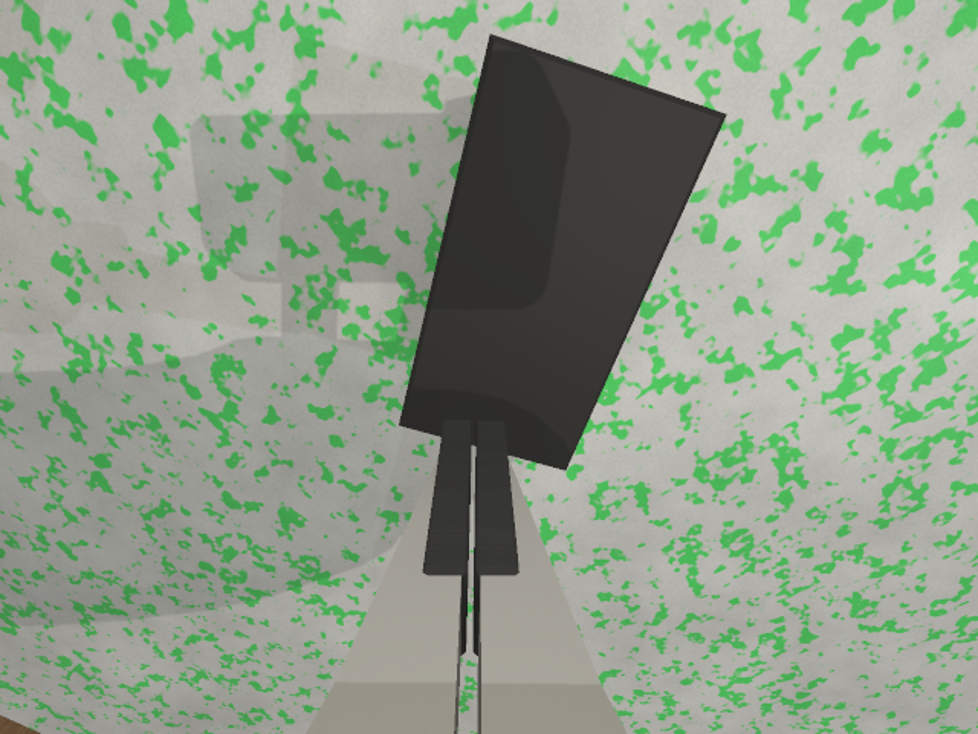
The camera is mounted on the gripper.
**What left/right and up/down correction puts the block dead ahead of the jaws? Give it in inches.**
0.6 right, 1.6 up

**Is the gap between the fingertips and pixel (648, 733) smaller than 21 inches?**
yes

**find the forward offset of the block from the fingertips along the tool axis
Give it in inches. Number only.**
0.5

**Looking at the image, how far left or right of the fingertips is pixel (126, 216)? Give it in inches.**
4.4 left

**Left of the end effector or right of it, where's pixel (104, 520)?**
left

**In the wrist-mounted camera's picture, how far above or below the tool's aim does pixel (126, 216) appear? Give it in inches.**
1.6 up

